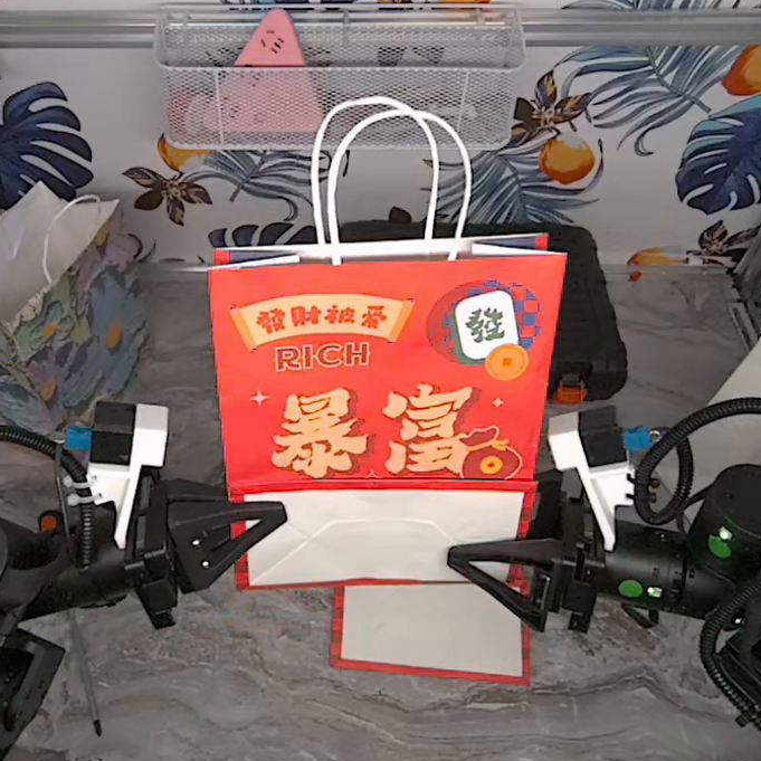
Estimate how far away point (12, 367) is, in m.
0.89
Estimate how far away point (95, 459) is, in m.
0.52
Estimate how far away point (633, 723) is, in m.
0.85
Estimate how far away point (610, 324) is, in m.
1.10
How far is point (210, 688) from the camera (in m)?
0.86
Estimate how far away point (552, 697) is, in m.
0.86
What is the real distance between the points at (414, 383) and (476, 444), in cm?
6.4
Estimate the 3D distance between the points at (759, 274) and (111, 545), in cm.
107.9
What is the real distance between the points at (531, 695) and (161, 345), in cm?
64.1
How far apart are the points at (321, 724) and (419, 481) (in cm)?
40.6
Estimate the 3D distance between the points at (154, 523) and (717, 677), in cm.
37.7
